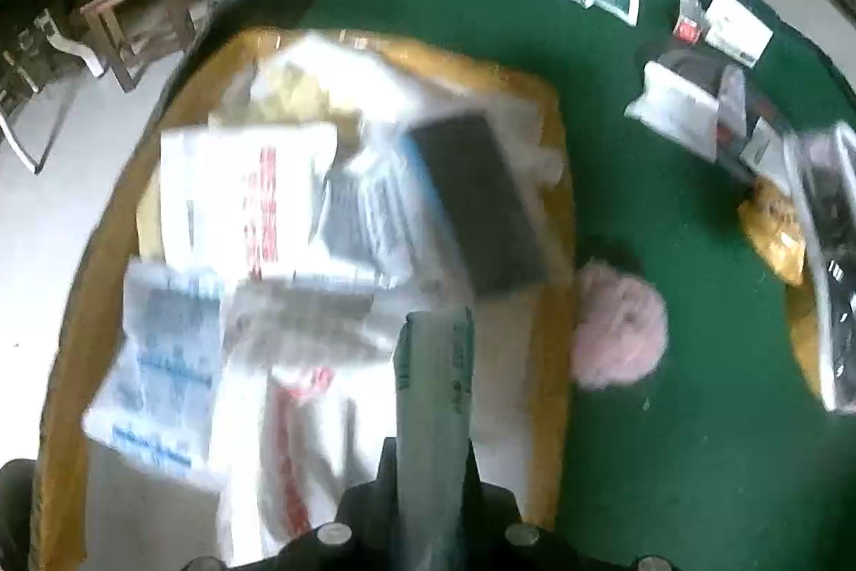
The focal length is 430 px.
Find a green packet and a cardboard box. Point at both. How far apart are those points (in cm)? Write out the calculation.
Green packet: pixel (435, 398), depth ≈ 10.3 cm
Cardboard box: pixel (554, 200), depth ≈ 18.0 cm
Offset across the image ≈ 9.3 cm
Depth offset = 18.0 - 10.3 = 7.7 cm
Distance = √(offset across the image² + depth offset²) = √(9.3² + 7.7²) = 12.1 cm
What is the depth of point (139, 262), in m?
0.15
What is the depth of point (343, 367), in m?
0.16
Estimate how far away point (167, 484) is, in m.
0.15
